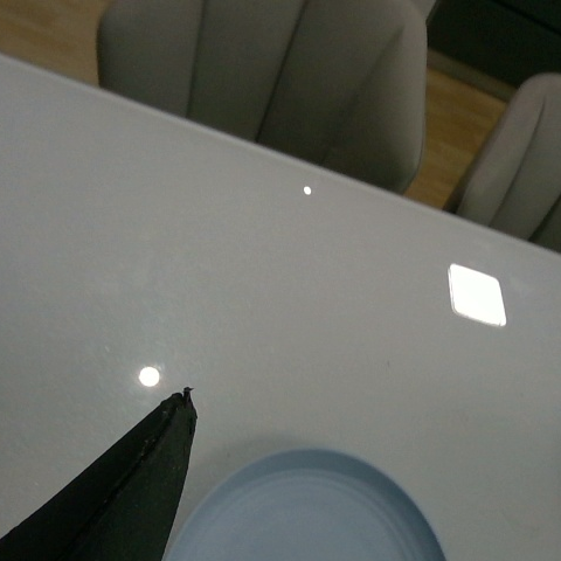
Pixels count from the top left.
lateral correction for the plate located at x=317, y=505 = Left.
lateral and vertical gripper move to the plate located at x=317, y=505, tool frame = 0.017 m left, 0.243 m down.
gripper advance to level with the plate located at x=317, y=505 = 0.140 m.
